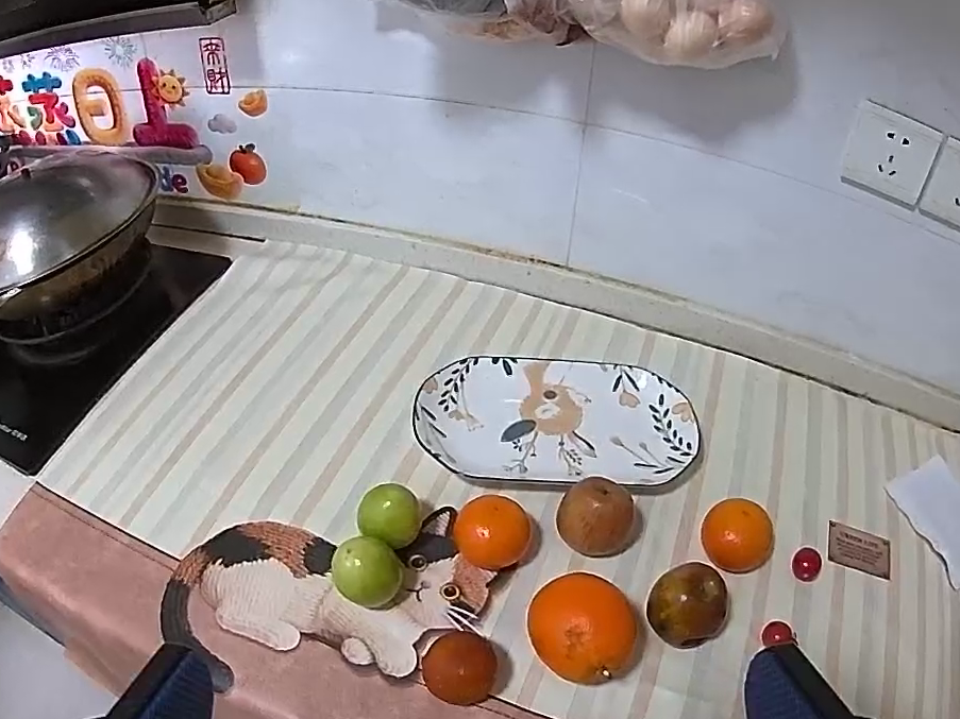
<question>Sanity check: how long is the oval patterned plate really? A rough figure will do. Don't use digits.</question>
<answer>twenty-nine centimetres</answer>
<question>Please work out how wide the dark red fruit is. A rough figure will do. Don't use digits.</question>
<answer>six centimetres</answer>
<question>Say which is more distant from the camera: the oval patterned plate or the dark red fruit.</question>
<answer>the oval patterned plate</answer>
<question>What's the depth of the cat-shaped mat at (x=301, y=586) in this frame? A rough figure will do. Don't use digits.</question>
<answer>fifty-three centimetres</answer>
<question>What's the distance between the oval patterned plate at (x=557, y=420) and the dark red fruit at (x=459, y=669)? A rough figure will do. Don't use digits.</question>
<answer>twenty-nine centimetres</answer>
